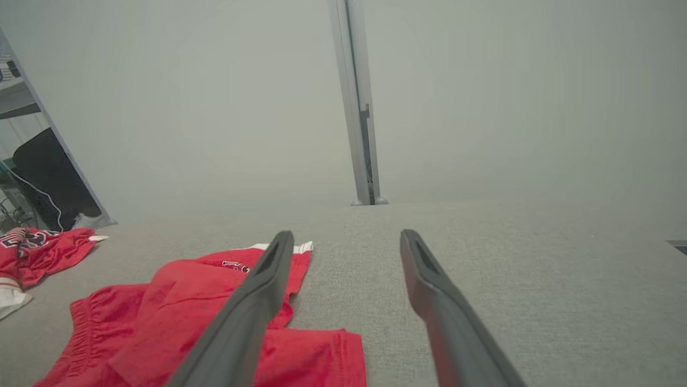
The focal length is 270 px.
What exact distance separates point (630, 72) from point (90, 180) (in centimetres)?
155.4

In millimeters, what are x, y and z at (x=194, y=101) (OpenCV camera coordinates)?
(-406, -311, 714)

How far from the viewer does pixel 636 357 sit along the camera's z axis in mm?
177

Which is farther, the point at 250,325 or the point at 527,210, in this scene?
the point at 527,210

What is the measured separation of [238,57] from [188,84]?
0.547 ft

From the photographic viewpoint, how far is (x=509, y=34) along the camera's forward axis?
0.53 metres

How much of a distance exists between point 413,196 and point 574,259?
1.598ft

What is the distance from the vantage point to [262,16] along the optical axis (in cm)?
59.3

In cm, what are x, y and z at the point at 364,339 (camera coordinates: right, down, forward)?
(1.8, 10.5, 22.5)

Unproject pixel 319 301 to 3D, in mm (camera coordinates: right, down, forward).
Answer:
(-25, 87, 268)

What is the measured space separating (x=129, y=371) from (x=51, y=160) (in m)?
1.58

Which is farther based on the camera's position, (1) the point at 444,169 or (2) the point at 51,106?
(2) the point at 51,106

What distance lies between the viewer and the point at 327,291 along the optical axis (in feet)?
0.92

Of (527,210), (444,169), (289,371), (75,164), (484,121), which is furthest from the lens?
(75,164)

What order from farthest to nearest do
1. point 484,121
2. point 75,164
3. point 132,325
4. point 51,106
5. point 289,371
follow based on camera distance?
point 75,164, point 51,106, point 484,121, point 132,325, point 289,371

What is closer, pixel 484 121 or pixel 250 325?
pixel 250 325

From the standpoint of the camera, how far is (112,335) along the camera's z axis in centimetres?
24.6

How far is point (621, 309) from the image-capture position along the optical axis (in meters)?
0.21

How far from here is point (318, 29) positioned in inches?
23.18

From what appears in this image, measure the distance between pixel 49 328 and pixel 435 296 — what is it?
446 millimetres

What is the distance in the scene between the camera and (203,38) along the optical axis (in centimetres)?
63.5

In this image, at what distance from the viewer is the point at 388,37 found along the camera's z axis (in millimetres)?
578

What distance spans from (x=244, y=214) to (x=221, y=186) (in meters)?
0.38
